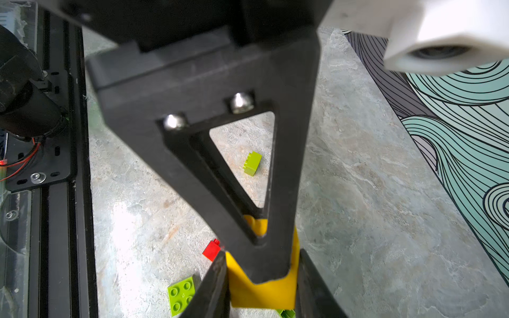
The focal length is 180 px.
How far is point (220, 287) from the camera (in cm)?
6.9
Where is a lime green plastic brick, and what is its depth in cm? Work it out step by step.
Position in the image: (253, 159)
Edges: (247, 173), (256, 152)
Apparent size = √((256 − 247)² + (173 − 152)²) = 23 px
True size ≈ 4.1 cm
Distance from the camera = focal length × true size / apparent size = 180 × 4.1 / 23 = 32.1 cm
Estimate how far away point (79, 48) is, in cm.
36.1
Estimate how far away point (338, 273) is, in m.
0.31
